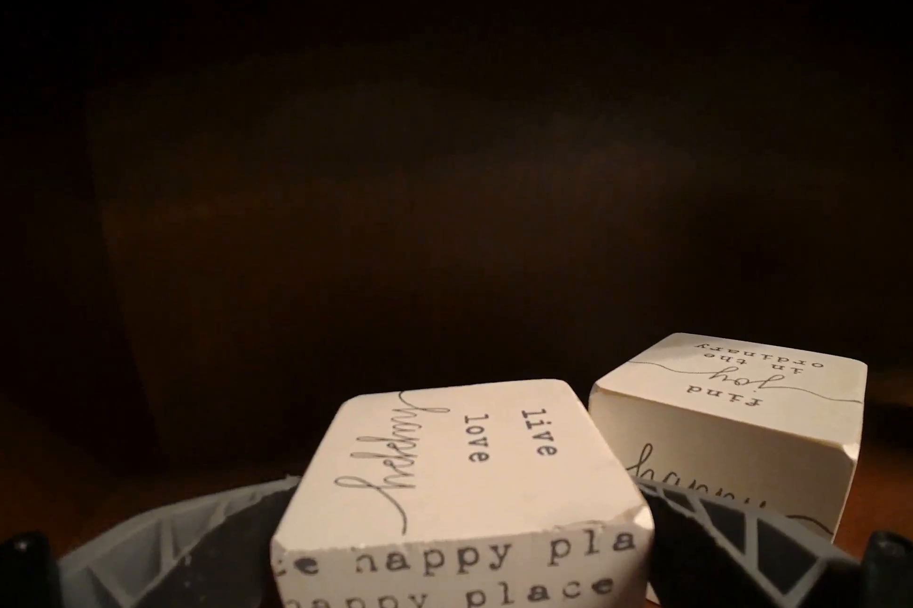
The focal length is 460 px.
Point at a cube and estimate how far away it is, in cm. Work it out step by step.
Pixel: (460, 547)
Edge pixels: (277, 587), (649, 554)
Apparent span = √((649 − 277)² + (587 − 554)²) = 373 px
True span ≈ 7.1 cm
Distance = focal length × true span / apparent span = 460 × 7.1 / 373 = 8.8 cm
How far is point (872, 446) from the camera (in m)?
0.219
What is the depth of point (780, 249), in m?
0.324
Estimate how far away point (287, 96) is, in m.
0.251
